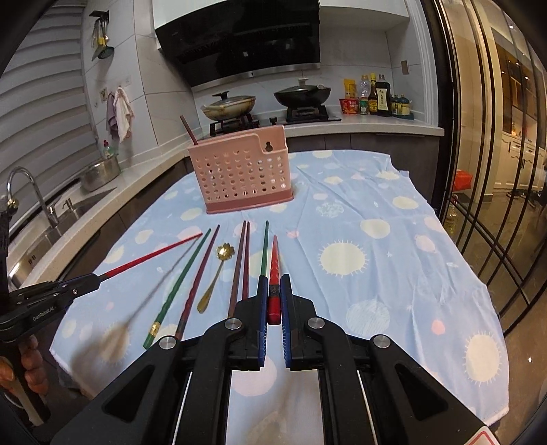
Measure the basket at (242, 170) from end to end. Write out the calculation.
Physical size: about 17.7 cm
Edge pixels: (197, 178), (288, 161)
Size in pixels = sqrt((288 - 197)^2 + (178 - 161)^2) = 93 px
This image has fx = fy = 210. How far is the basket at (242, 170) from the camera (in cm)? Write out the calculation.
Distance = focal length * physical size / size in pixels = 210 * 17.7 / 93 = 40.0 cm
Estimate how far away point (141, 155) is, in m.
0.932
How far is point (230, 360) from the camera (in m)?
0.064
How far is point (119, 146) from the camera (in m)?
0.903
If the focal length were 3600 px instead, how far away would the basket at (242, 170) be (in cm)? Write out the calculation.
Distance = focal length * physical size / size in pixels = 3600 * 17.7 / 93 = 685.2 cm
